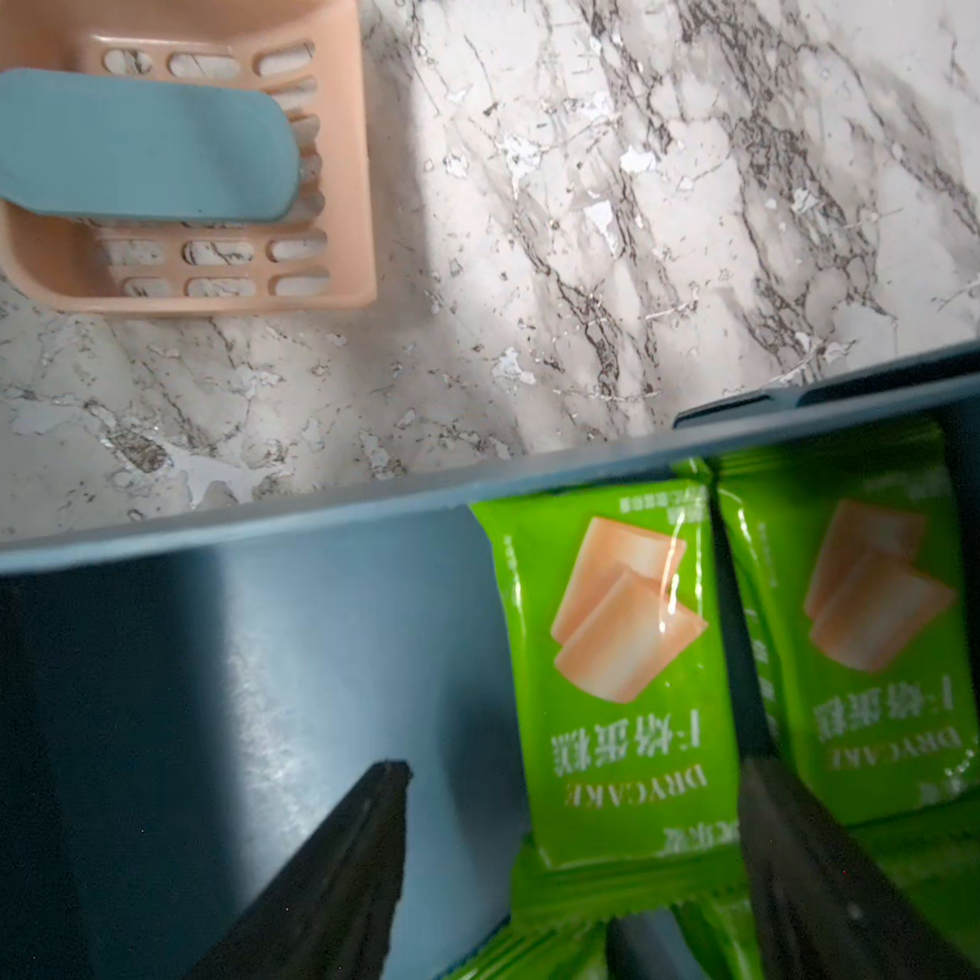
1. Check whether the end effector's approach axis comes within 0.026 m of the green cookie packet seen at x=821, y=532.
no
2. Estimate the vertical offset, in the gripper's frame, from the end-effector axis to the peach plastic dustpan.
0.125 m up
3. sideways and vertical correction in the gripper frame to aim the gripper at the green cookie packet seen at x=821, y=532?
0.051 m to the right / 0.032 m up
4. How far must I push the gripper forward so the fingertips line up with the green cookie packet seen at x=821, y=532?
0.031 m
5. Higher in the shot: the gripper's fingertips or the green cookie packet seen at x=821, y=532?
the green cookie packet seen at x=821, y=532
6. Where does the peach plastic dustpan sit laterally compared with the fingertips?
0.088 m to the left
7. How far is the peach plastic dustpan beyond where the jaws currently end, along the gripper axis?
0.144 m
